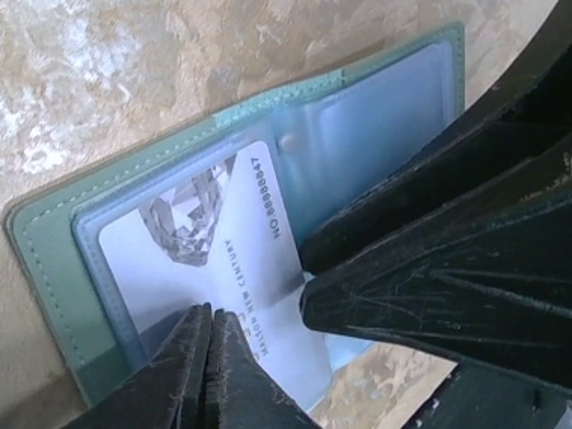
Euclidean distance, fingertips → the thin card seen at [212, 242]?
0.8 in
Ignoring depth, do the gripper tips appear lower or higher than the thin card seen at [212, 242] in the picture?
lower
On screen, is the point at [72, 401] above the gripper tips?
no
